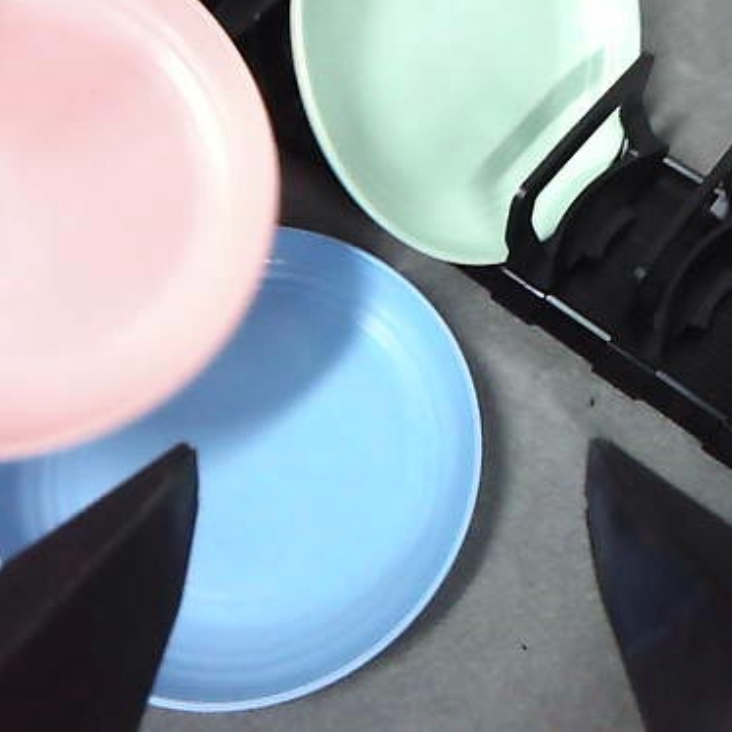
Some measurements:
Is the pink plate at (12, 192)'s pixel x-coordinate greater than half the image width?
no
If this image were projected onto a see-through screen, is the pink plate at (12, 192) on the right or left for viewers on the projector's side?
left
